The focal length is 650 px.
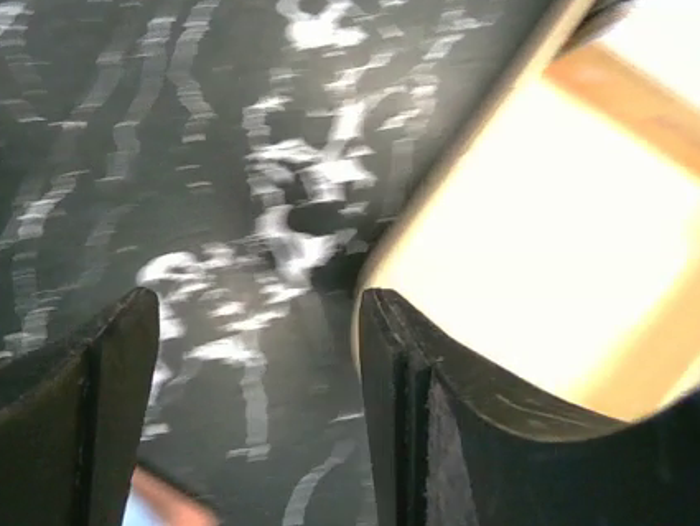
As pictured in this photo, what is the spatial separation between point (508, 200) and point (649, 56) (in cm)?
7.5

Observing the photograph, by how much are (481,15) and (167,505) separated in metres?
0.228

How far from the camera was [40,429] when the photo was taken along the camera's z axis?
7.7 centimetres

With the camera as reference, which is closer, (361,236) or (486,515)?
(486,515)

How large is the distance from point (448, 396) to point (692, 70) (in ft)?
0.480

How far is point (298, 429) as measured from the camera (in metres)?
0.264

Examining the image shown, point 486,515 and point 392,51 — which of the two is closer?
point 486,515

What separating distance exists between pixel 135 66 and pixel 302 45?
6.4cm

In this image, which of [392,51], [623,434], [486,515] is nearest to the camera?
[623,434]

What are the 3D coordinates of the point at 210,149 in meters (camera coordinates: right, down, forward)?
(-0.054, -0.044, 0.244)

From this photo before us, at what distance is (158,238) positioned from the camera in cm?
25.0

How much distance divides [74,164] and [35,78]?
1.43 inches

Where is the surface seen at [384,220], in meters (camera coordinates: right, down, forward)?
(0.013, -0.017, 0.249)

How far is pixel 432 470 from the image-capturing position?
9.0 centimetres

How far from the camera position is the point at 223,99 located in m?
0.240

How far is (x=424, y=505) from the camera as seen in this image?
0.313ft

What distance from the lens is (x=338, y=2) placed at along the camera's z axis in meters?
0.234

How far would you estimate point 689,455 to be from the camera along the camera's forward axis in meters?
0.040

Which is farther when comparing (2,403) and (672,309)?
(672,309)

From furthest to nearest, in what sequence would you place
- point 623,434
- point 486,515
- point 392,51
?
point 392,51 > point 486,515 > point 623,434

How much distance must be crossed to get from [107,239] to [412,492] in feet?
0.612

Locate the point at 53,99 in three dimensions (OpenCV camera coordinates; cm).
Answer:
(-11.6, -6.4, 24.0)

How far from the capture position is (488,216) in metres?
0.246
